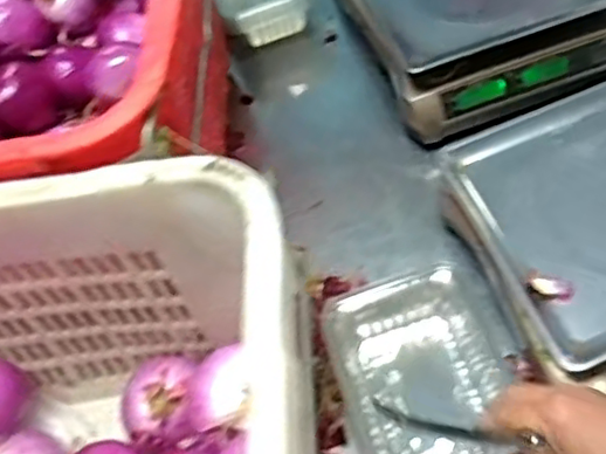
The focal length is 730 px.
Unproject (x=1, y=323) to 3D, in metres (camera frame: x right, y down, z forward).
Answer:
(-0.243, 0.076, 0.643)

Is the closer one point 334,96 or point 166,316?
point 166,316

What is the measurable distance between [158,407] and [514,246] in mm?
322

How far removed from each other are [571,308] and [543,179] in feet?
0.431

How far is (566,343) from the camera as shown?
0.562 meters

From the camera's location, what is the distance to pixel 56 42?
2.490 ft

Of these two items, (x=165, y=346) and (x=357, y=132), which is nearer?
(x=165, y=346)

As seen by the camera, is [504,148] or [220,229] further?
[504,148]

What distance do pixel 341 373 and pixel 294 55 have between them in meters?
0.493

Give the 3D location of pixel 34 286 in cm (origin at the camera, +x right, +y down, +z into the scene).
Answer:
(-20.3, 4.3, 59.8)

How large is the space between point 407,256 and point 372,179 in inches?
4.12

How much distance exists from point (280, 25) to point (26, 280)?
1.599ft

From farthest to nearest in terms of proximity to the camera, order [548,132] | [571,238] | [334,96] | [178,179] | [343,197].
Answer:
[334,96] → [343,197] → [548,132] → [571,238] → [178,179]

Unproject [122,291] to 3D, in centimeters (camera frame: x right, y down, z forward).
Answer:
(-13.9, 4.9, 60.3)

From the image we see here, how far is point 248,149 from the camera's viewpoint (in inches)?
34.33

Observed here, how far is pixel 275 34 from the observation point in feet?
3.066

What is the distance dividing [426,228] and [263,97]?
33.3 centimetres

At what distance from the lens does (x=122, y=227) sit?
1.741 ft

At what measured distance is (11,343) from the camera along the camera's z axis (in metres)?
0.668

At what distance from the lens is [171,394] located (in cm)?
63.4

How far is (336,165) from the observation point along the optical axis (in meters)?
0.821

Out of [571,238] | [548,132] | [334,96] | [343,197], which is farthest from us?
[334,96]

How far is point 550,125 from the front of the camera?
2.235ft
